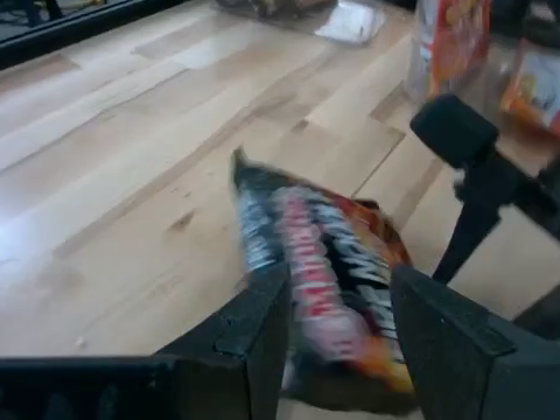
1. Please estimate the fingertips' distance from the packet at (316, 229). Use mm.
89 millimetres
